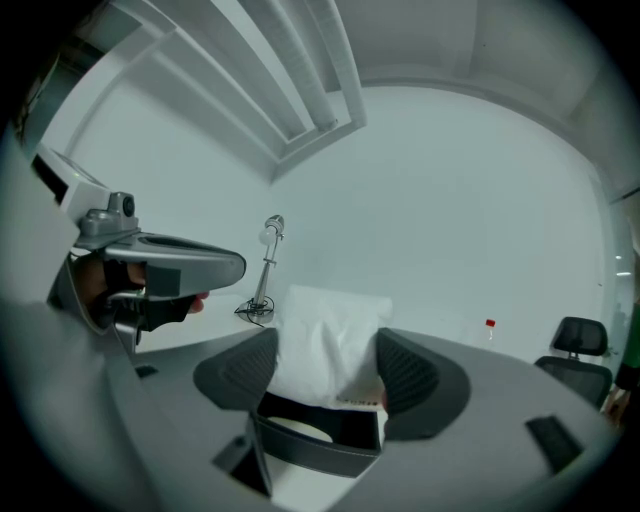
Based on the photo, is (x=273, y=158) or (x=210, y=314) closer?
(x=210, y=314)

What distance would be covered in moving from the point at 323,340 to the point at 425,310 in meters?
0.580

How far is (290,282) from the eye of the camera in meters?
0.723

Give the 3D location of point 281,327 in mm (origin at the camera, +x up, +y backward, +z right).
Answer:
(-51, -97, -28)

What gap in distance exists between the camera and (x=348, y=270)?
2.059 feet

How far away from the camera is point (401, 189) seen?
1.952 ft

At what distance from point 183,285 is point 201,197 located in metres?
0.726

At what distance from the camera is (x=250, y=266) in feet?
2.828

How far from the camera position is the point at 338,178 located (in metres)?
0.720

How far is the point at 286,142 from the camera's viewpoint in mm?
927

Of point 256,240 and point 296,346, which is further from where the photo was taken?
point 256,240

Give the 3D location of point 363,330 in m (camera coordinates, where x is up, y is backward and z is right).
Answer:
(-0.049, -0.090, 0.026)

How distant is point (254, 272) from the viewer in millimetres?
857

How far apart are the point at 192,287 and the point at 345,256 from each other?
0.594 meters

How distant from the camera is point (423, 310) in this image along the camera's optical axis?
492 mm

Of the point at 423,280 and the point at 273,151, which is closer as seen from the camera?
the point at 423,280

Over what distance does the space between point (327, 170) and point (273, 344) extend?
842 mm

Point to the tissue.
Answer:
(330, 345)

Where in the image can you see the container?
(312, 453)
